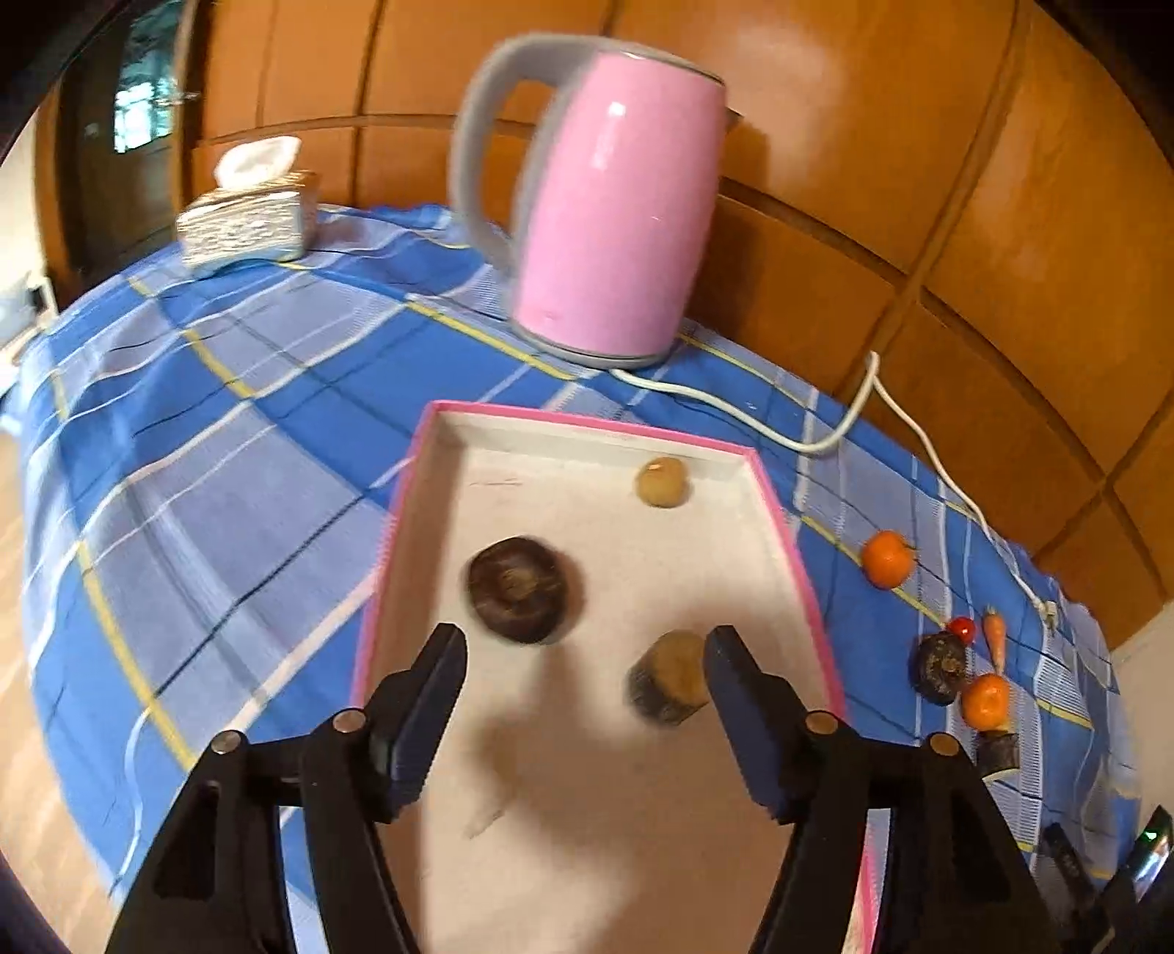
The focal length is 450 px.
<question>What is the position of the pink kettle in m, measured from the camera along the axes x forward, y right, z down?</question>
<answer>(0.228, 0.021, -0.204)</answer>
